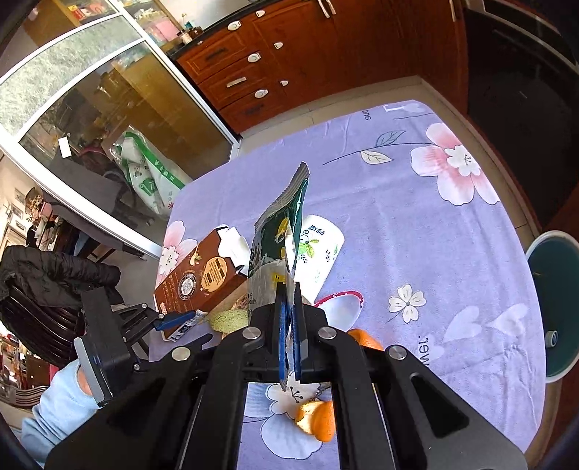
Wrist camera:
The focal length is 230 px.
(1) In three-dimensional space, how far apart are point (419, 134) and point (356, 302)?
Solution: approx. 27.4 centimeters
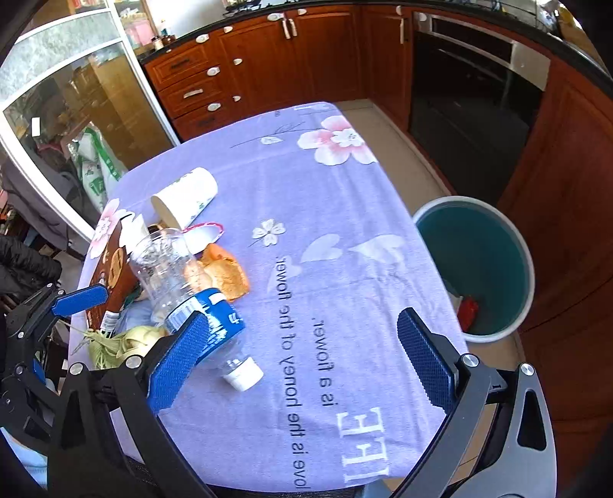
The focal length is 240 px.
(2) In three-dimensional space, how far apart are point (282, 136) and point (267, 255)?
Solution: approx. 25.0 centimeters
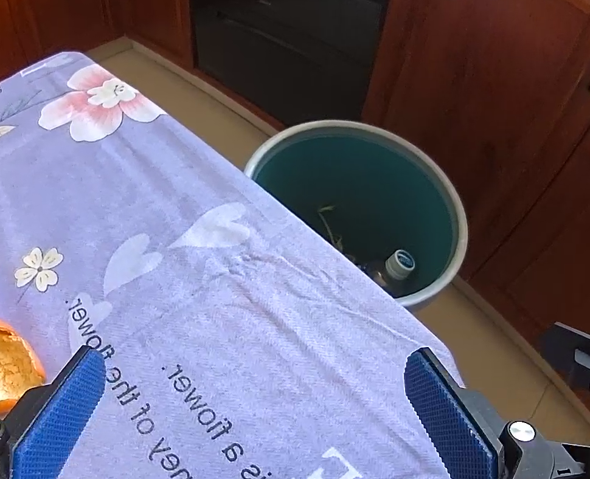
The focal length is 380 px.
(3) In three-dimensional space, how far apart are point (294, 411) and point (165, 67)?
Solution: approx. 130.3 centimeters
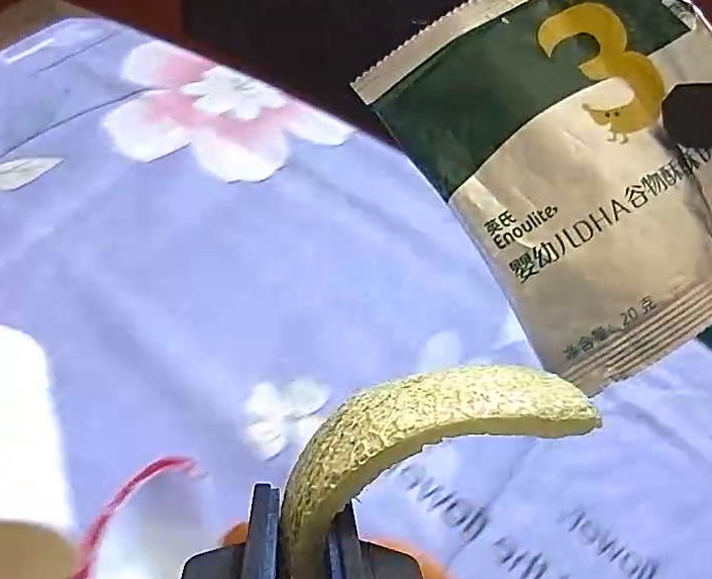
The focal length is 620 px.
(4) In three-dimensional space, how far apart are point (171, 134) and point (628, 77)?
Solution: approx. 25.2 centimeters
